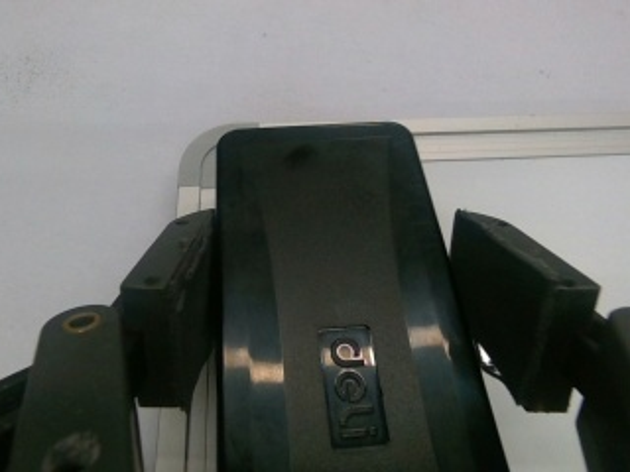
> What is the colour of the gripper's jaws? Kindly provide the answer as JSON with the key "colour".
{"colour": "black"}
> is the surface at column 40, row 197 nearer to camera compared to the surface at column 540, row 353
Reply YES or NO.
NO
> Using depth, how far is the black eraser at column 337, row 295 from the surface at column 264, row 223 in mm? A rough figure will do. Just the number.
20
> Which sits closer to the camera, the black eraser at column 337, row 295 or the surface at column 75, row 126, in this frame?
black eraser at column 337, row 295
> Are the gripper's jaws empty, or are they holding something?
The jaws are holding something.
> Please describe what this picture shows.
The picture shows a gripper holding a dark whiteboard eraser marked "deli" in front of the framed corner of a white board.
